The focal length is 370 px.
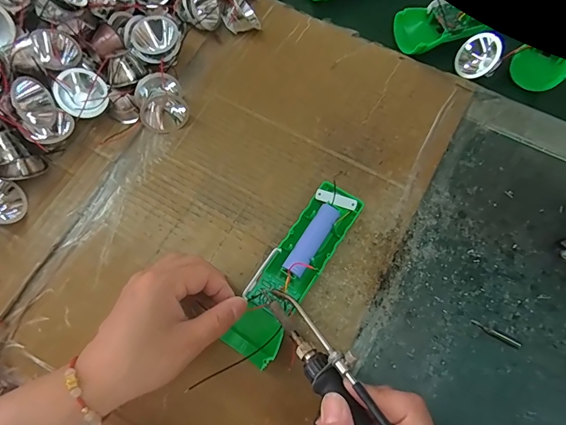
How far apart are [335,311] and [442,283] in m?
0.096

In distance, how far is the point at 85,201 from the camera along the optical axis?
0.335 metres

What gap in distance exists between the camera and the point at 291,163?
35.0 cm

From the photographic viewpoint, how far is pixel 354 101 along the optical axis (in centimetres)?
36.0

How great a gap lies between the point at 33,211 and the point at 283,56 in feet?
0.908

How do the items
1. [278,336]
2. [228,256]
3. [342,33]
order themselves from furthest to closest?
[342,33]
[228,256]
[278,336]

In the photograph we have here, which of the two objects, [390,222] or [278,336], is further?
[390,222]

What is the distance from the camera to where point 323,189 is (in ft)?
1.063

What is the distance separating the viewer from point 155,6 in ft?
1.190

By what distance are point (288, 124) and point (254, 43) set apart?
98mm

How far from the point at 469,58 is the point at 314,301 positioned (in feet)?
0.897

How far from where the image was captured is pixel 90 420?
0.218m

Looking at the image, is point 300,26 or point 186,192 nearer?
point 186,192

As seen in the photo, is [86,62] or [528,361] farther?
[86,62]

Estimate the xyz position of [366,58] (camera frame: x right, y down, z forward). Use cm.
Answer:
(8.3, -15.3, 37.0)

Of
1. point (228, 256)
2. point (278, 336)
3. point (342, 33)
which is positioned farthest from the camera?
point (342, 33)

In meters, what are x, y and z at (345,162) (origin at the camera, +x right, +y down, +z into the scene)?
(0.058, -0.046, 0.346)

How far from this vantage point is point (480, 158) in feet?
1.125

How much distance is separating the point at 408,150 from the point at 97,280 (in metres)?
0.303

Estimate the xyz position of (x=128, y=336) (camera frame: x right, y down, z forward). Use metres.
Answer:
(-0.097, 0.077, 0.231)

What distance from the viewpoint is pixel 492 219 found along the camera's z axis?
1.076 ft

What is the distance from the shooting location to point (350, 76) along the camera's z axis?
367 mm

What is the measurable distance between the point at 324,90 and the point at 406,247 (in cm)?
17.0
